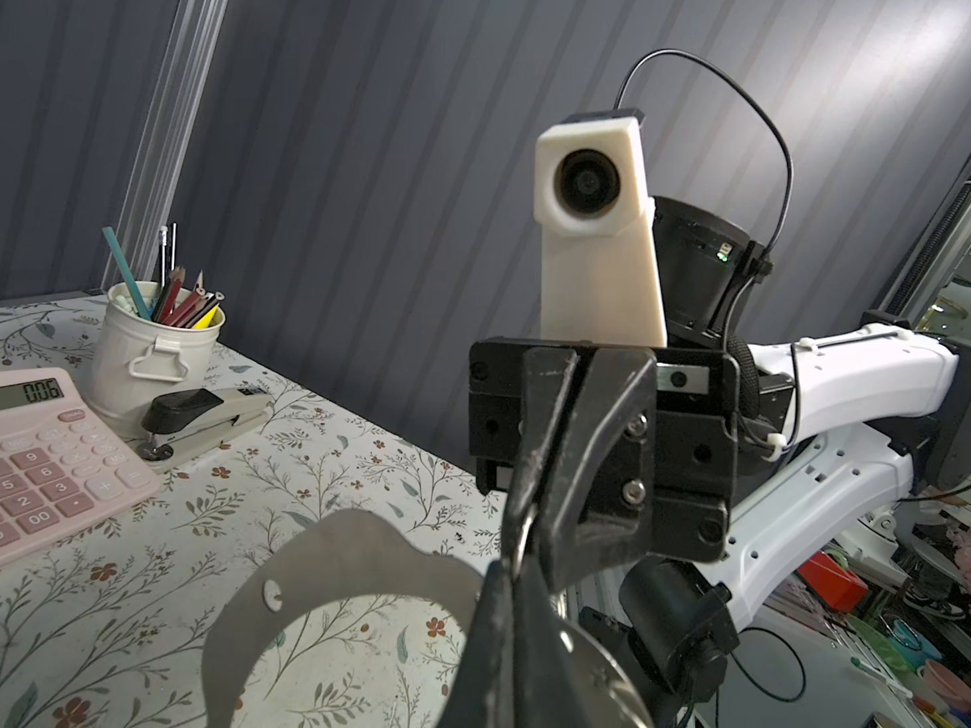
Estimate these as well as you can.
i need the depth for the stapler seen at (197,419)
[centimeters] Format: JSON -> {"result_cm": 42.1}
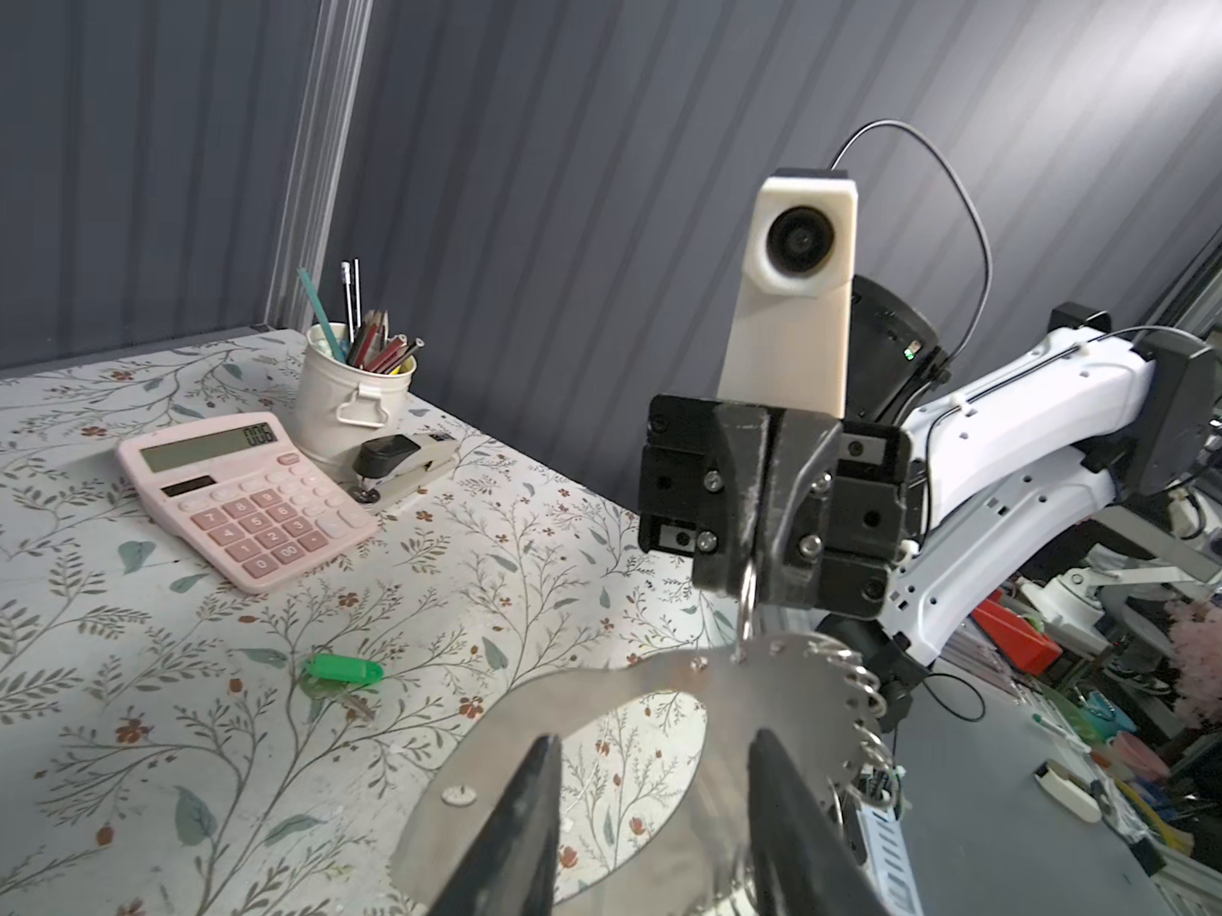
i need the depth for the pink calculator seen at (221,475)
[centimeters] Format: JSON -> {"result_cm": 41.2}
